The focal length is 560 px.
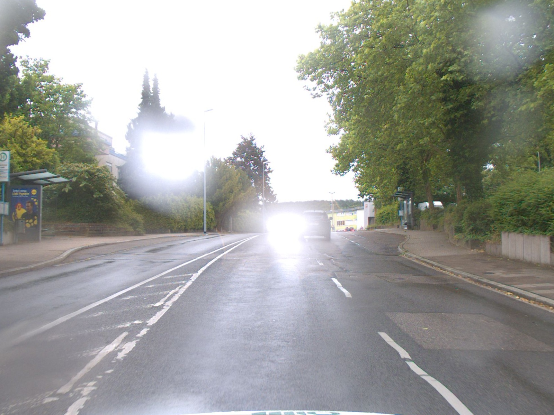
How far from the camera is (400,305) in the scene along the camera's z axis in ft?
30.5

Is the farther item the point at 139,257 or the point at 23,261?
the point at 139,257

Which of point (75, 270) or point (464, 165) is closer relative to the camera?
point (75, 270)

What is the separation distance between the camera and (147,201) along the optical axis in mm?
44167

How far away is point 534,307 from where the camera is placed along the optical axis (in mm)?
9297

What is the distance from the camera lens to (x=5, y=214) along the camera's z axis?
21.3 m

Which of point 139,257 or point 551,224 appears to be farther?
point 139,257

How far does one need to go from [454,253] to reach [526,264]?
156 inches

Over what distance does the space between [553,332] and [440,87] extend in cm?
1749

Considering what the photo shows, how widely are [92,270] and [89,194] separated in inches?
762

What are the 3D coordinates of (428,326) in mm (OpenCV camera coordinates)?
(2011, 1515, 7477)

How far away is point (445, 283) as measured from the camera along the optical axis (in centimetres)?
1245

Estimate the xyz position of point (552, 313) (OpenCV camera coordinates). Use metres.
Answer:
(4.26, 1.56, 8.74)

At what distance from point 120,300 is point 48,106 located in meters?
30.8

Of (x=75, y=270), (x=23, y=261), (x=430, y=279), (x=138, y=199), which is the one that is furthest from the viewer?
(x=138, y=199)

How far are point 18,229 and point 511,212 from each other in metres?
18.4

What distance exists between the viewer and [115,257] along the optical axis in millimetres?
19073

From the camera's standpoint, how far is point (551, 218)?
582 inches

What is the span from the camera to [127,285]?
37.5ft

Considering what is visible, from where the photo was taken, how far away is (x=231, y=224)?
69.4 m

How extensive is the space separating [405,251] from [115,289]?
40.5 ft

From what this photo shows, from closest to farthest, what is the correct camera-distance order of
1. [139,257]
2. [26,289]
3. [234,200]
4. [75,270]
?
[26,289] < [75,270] < [139,257] < [234,200]

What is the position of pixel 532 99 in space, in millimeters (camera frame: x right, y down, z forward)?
(7710, -3109, 17026)
